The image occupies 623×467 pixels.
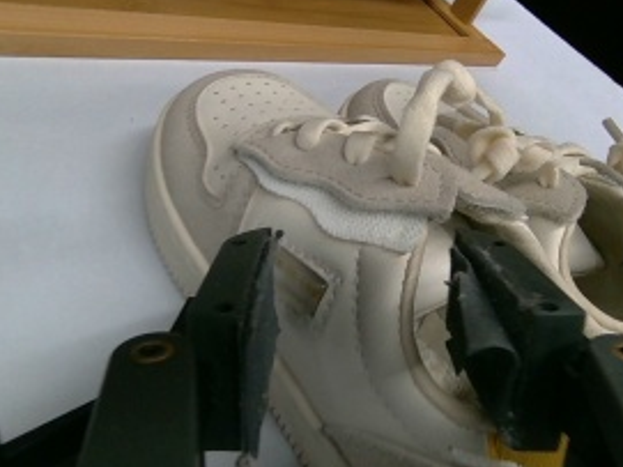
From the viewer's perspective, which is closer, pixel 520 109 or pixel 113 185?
pixel 113 185

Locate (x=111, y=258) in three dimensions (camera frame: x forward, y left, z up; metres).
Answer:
(0.148, 0.059, -0.008)

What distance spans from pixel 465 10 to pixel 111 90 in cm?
27.4

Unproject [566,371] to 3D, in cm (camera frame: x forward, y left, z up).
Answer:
(7.1, -3.7, -2.0)

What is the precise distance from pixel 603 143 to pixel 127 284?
13.18 inches

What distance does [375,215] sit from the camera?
100 millimetres

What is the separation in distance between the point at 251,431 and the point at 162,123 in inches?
4.36

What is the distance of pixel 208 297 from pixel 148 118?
0.134m

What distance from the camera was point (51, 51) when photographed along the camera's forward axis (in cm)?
19.3

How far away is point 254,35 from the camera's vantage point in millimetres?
244

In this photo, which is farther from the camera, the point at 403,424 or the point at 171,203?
the point at 171,203

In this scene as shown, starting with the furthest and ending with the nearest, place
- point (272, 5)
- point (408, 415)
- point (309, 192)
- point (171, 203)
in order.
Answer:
point (272, 5) → point (171, 203) → point (309, 192) → point (408, 415)

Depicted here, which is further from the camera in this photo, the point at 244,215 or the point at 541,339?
the point at 244,215

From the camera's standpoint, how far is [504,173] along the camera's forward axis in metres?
0.140

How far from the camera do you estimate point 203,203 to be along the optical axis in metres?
0.134

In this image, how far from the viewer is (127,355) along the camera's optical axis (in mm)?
69

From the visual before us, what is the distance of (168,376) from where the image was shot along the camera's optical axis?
0.065m

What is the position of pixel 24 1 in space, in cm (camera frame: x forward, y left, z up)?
(20.2, 11.4, 9.2)

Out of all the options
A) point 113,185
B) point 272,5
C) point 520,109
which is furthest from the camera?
point 520,109

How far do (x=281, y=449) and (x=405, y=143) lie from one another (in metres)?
0.081

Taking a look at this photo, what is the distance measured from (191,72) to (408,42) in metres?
0.147

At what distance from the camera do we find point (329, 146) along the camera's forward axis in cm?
12.2

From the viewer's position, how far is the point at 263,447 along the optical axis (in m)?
0.122
